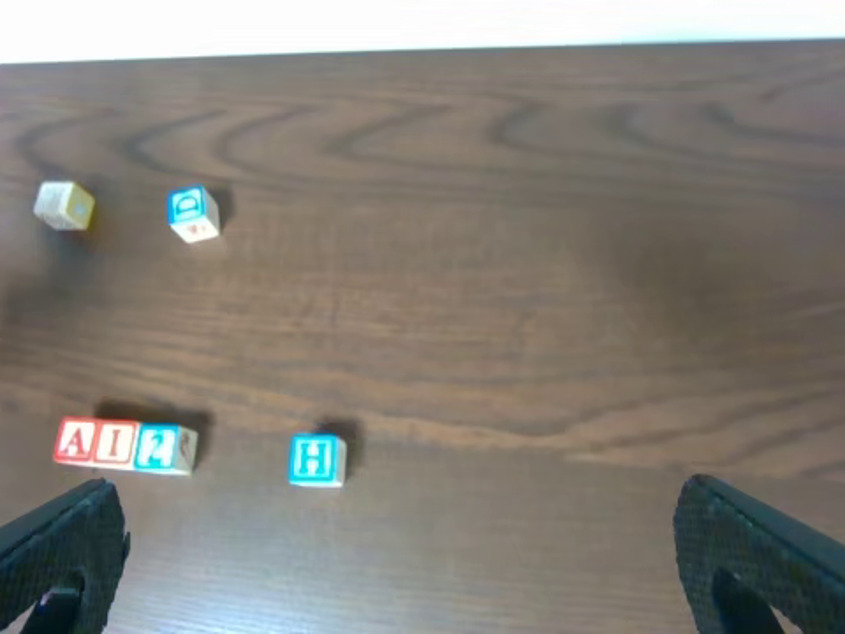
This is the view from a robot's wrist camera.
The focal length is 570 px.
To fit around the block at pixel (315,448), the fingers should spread 36 mm.
